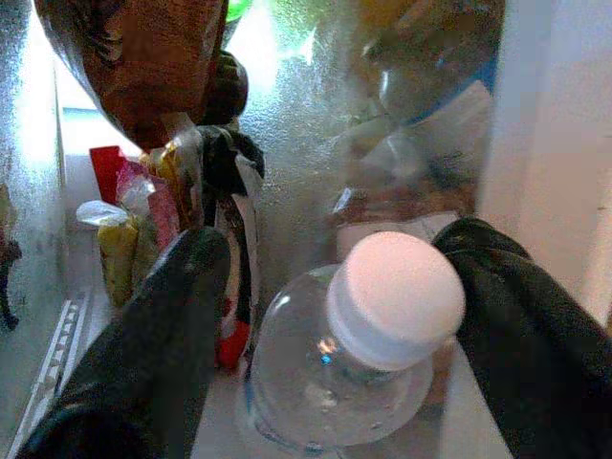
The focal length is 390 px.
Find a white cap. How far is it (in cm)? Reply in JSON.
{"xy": [397, 299], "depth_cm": 7.7}
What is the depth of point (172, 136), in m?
0.30
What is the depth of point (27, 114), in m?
0.27
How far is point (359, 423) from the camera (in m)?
0.11
